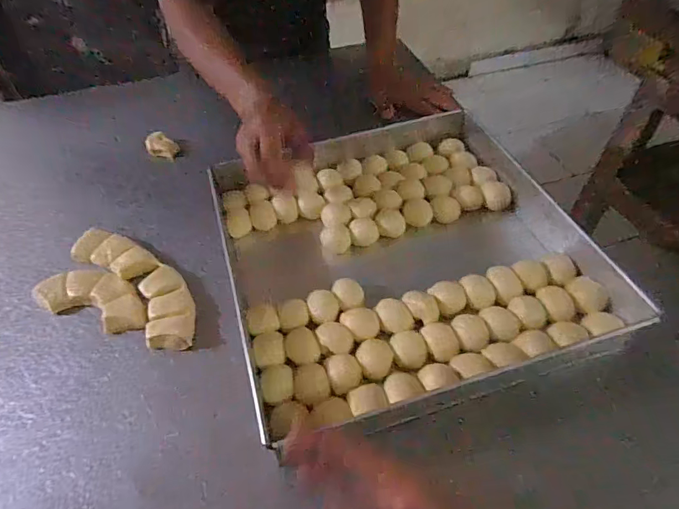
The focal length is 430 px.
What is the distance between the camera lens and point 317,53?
36.47 inches

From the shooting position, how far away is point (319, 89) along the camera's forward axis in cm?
95.3

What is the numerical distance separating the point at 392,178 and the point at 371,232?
0.104 meters

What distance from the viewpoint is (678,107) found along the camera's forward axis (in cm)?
91.9

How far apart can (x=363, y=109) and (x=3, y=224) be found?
28.17 inches

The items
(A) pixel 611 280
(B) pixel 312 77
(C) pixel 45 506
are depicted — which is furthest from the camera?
(B) pixel 312 77

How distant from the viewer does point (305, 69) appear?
3.064 feet

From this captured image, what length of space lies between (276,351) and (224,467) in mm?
132

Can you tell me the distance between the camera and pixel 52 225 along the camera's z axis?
722mm

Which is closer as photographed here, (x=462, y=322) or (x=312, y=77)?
(x=462, y=322)

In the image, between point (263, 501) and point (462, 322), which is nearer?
point (263, 501)

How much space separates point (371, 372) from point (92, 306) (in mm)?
357

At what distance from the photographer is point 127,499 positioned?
0.433 meters

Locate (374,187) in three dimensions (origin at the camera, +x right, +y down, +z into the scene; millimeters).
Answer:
(53, -99, 635)

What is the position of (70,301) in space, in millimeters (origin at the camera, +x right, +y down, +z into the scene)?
(-339, 60, 542)

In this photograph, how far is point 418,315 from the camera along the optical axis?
0.491 meters

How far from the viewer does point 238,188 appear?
618 mm

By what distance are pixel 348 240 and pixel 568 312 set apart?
0.279 metres

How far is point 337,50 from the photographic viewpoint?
0.933 metres

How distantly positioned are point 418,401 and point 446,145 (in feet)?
1.420

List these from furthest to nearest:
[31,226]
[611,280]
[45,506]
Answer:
1. [31,226]
2. [611,280]
3. [45,506]

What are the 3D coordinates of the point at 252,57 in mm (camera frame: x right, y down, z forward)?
(-176, -402, 880)
